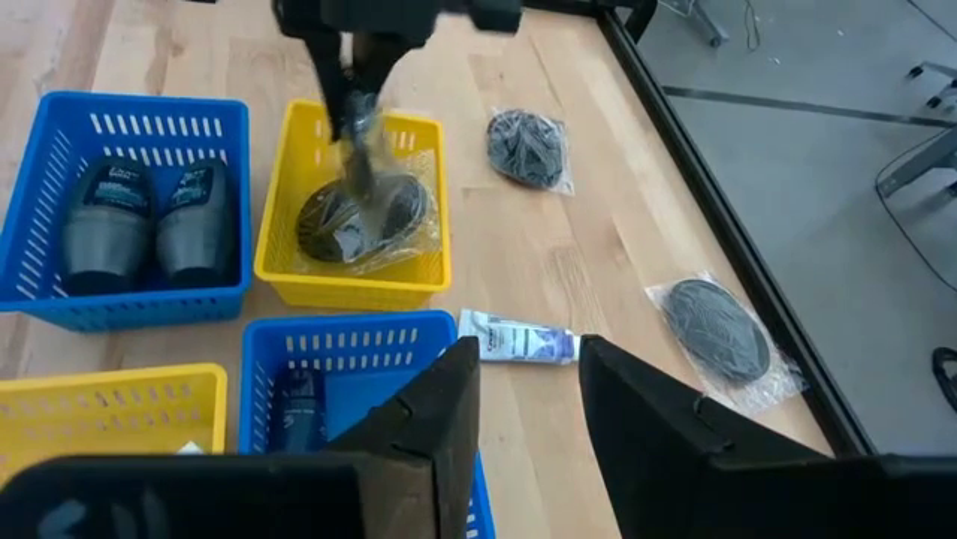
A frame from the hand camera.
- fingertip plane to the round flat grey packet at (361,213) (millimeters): 220
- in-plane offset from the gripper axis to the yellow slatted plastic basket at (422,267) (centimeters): left: 5, down: 5
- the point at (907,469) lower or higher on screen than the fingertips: lower
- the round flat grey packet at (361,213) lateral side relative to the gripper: left
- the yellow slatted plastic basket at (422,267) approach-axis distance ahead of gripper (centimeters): 21
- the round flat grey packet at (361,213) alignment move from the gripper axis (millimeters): left: 90, down: 21
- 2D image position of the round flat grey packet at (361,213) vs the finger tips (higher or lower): higher
